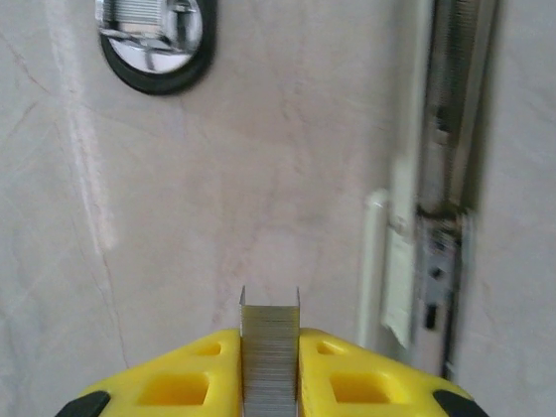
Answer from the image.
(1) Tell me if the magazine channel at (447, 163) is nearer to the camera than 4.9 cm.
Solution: no
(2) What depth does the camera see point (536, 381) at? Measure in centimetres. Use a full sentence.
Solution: Seen from the camera, point (536, 381) lies at a depth of 17.5 cm.
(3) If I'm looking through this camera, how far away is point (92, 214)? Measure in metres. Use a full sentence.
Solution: Looking through the camera, point (92, 214) is about 0.143 m away.
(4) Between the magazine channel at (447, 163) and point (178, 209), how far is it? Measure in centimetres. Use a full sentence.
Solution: The estimated distance from the magazine channel at (447, 163) to point (178, 209) is 9.3 cm.
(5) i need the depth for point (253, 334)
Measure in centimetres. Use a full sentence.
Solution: In camera coordinates, point (253, 334) has a depth of 8.4 cm.
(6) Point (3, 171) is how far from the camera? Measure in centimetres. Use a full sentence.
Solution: From the viewpoint of this photo, point (3, 171) is 13.6 cm away.
